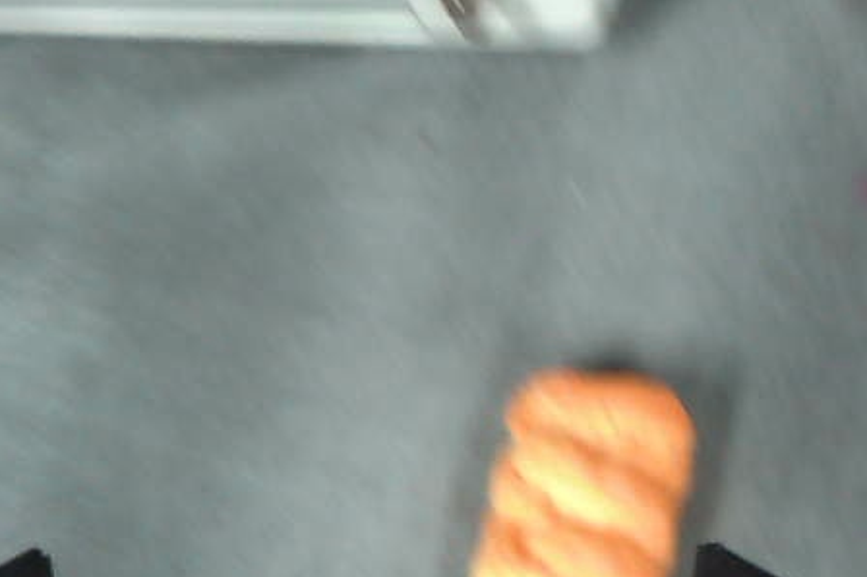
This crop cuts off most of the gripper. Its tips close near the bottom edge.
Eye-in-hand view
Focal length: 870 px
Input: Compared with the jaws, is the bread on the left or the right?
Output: Right
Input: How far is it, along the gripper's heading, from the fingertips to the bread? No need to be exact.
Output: 5 inches
